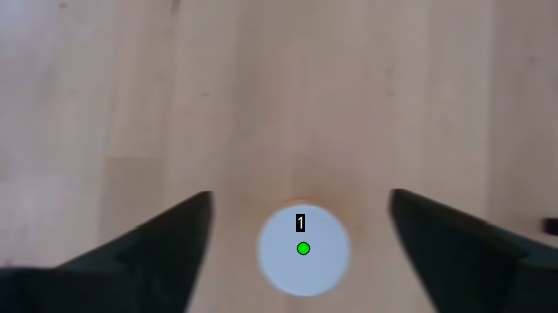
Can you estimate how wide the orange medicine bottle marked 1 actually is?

The orange medicine bottle marked 1 is approximately 4.5 centimeters in width.

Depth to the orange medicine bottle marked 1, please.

The camera's distance to the orange medicine bottle marked 1 comes out to 13.9 centimeters.

